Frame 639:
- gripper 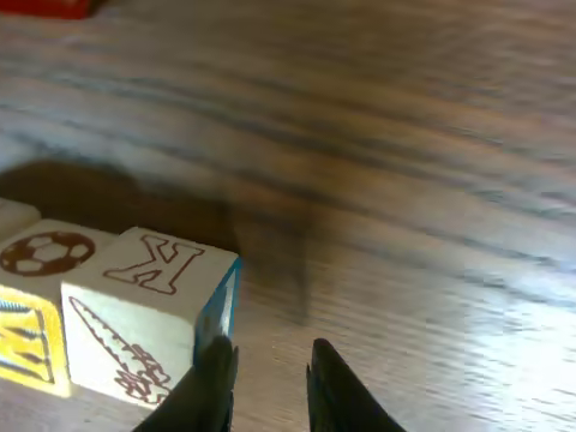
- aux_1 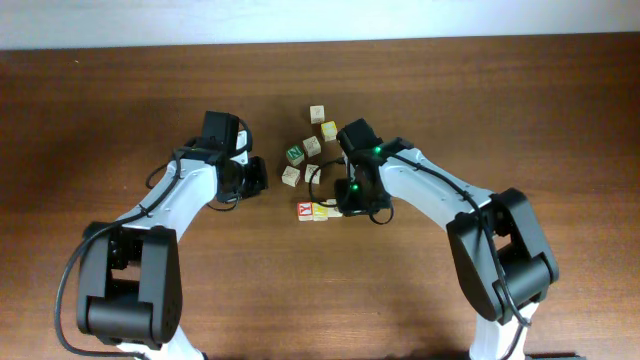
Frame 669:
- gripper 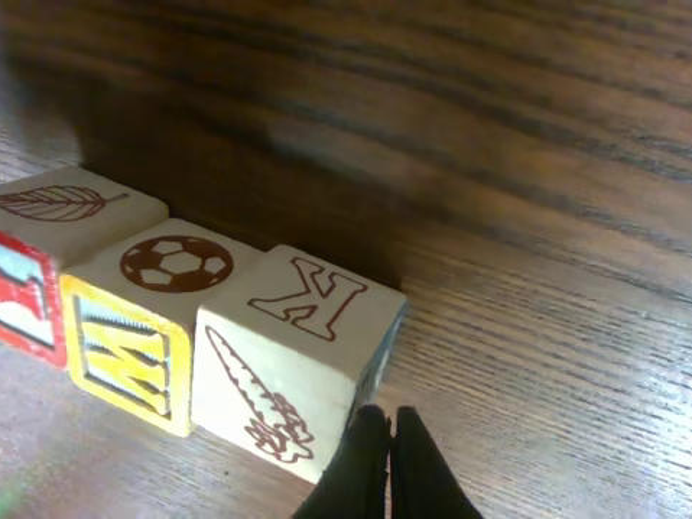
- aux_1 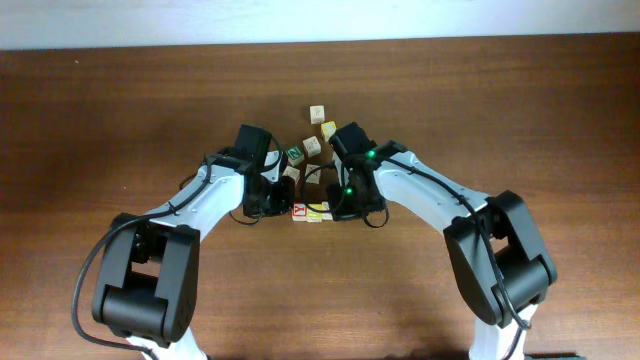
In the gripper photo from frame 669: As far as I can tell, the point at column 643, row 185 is 7.7 centimeters from the camera.
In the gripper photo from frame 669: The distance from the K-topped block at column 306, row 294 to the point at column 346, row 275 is 1.2 centimeters.
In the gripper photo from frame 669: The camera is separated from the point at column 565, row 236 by 8.5 centimeters.
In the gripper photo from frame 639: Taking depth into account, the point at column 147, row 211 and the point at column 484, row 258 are 8.4 centimeters apart.
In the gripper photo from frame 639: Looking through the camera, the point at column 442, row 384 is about 10.5 centimeters away.
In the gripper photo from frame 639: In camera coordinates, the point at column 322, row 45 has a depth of 8.0 centimeters.
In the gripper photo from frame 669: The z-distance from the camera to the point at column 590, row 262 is 8.5 centimeters.
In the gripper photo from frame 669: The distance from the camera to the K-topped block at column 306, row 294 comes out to 9.2 centimeters.
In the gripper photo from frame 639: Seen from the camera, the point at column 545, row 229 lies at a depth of 8.5 centimeters.
